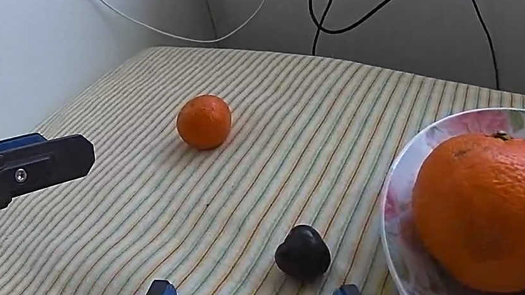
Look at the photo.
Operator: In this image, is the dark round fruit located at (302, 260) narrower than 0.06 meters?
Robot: Yes.
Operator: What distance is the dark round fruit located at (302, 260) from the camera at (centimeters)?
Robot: The camera sees the dark round fruit located at (302, 260) at a depth of 17.5 centimeters.
